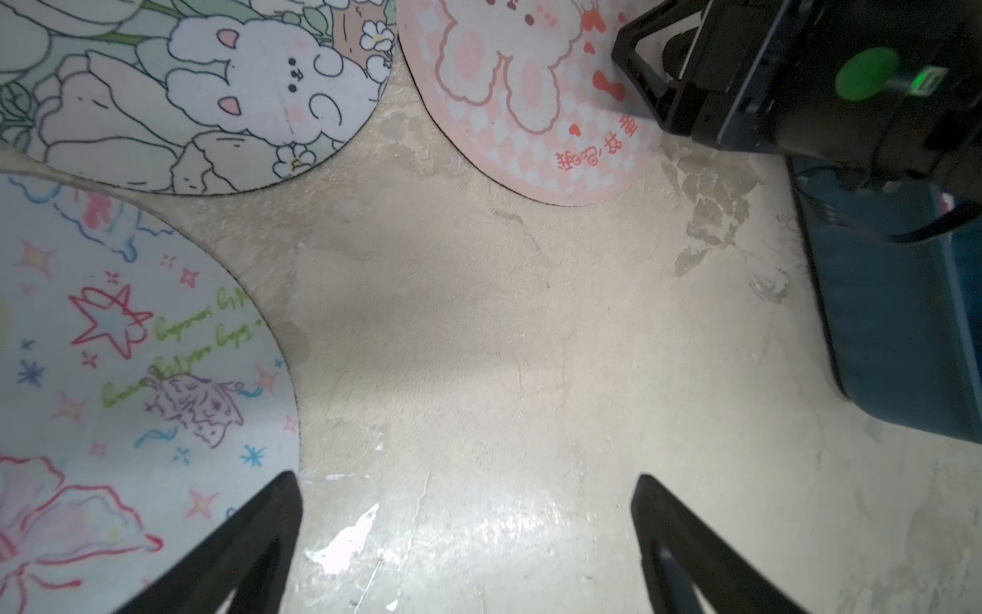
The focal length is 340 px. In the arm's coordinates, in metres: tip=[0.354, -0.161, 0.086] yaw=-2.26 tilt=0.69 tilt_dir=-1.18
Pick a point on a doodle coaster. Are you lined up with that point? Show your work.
Doodle coaster: pixel (148, 406)
Spot straight below the gripper: (424, 435)
Offset right in the picture ~ -0.101 m
Offset up in the picture ~ 0.018 m
Picture right, in the arm's axes = (cos(yaw), sin(yaw)) = (cos(-2.26), sin(-2.26)) = (-0.636, -0.772)
Picture up, in the arm's axes = (-sin(yaw), cos(yaw)) = (0.772, -0.636)
Move = offset right * picture right + offset up * picture up = -0.101 * (-0.636, -0.772) + 0.018 * (0.772, -0.636) = (0.078, 0.067) m
Target = tip + move = (0.354, -0.161) + (0.078, 0.067) = (0.432, -0.094) m
Length of the move = sqrt(0.078**2 + 0.067**2) = 0.103 m
Lined up (within 0.02 m)? 0.103 >= 0.02, so no
